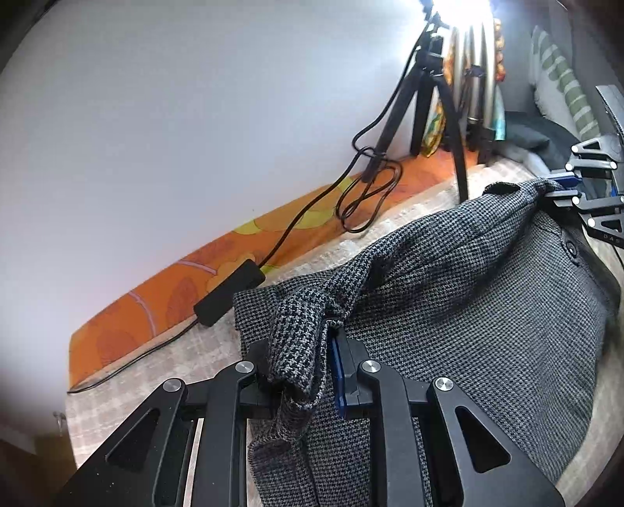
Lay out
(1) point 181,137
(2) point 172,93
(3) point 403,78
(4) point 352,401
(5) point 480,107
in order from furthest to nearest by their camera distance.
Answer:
(5) point 480,107, (3) point 403,78, (1) point 181,137, (2) point 172,93, (4) point 352,401

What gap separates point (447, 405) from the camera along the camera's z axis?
5.4cm

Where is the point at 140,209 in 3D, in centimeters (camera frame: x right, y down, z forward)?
(-14.7, -4.5, 17.1)

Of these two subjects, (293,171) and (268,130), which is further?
(293,171)

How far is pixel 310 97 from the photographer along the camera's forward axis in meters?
0.179

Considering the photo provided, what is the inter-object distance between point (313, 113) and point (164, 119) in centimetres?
13.2

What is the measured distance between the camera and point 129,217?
6.63 inches

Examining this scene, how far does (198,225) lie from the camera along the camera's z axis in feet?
0.719

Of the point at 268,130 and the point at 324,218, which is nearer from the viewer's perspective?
the point at 268,130

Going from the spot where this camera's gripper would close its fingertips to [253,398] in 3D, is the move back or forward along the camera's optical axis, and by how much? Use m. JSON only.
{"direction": "back", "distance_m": 0.063}

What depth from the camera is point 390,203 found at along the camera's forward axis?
0.241 metres

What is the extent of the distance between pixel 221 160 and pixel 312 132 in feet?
0.298

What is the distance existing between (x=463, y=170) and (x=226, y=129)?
23.7 cm

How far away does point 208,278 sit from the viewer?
22.0 cm

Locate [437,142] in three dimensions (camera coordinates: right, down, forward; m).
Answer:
(0.208, -0.187, 0.305)

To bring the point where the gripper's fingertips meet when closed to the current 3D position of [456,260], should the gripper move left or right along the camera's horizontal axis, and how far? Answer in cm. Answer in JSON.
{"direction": "right", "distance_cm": 9.7}

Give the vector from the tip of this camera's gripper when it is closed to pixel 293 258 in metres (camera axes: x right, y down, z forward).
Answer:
(-0.012, -0.036, 0.087)

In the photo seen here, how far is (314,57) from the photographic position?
15.0 centimetres

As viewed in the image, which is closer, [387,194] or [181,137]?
[181,137]

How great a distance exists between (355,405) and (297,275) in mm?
143

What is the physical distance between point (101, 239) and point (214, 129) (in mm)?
145

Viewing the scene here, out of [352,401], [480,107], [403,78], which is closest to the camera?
[352,401]

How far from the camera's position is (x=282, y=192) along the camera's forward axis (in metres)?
0.245

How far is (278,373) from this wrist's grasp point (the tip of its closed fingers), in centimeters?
5.6

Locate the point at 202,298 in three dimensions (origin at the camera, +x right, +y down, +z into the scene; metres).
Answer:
(-0.097, 0.036, 0.206)

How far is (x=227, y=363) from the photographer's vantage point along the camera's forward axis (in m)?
0.162

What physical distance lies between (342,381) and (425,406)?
0.101ft
